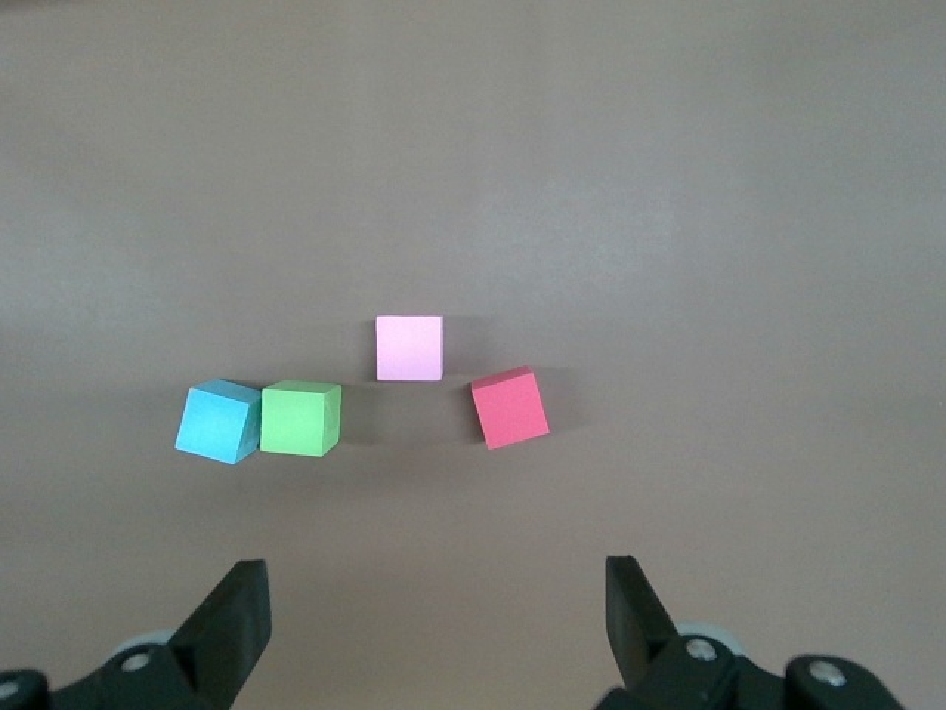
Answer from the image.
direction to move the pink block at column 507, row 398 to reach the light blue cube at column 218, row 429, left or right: left
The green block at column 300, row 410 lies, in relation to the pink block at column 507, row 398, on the left side of it in the image.
